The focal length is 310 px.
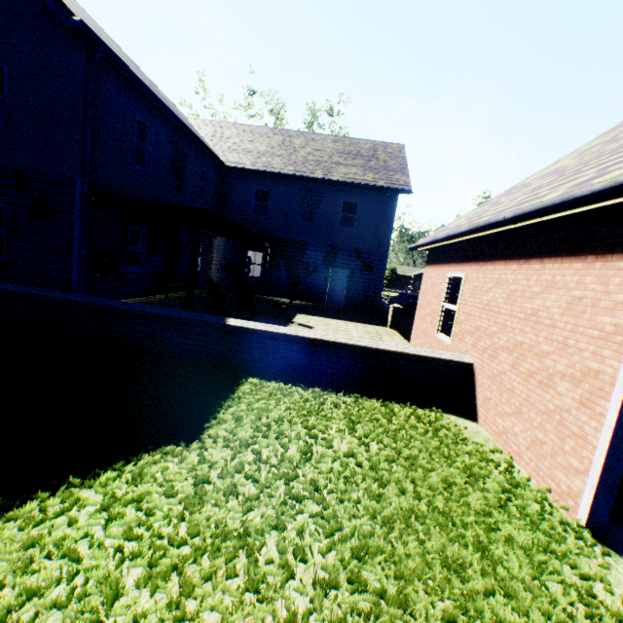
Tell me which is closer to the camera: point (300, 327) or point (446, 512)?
point (446, 512)

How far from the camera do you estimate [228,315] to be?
422 inches

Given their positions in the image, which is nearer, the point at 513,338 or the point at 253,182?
the point at 513,338

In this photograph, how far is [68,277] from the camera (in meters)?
8.70

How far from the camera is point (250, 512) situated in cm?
258

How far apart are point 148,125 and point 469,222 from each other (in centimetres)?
1081

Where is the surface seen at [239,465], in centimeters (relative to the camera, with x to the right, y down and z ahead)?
(-71, 153, 308)

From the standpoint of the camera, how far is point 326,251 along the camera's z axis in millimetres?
17953

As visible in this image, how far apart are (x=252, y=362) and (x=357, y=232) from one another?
1348 centimetres

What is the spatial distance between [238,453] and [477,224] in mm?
5171

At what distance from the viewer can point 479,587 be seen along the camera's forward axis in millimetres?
2213

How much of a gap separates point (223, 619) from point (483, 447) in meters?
3.76

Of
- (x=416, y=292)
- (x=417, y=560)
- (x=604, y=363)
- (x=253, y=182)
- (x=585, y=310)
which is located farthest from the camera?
(x=416, y=292)

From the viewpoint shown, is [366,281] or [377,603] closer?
[377,603]

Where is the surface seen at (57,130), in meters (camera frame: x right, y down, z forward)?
(-6.67, -4.75, 8.20)

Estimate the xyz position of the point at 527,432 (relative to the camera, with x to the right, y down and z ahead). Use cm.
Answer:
(278, 157, 402)

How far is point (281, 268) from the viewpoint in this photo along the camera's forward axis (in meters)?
18.2

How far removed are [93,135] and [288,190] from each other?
10.5m

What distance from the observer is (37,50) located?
797 cm

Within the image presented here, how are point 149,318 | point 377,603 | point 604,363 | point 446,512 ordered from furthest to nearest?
point 149,318
point 604,363
point 446,512
point 377,603

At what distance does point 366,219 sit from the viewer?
57.7 feet

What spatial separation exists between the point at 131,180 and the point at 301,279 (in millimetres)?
9899

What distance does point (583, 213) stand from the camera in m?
3.55
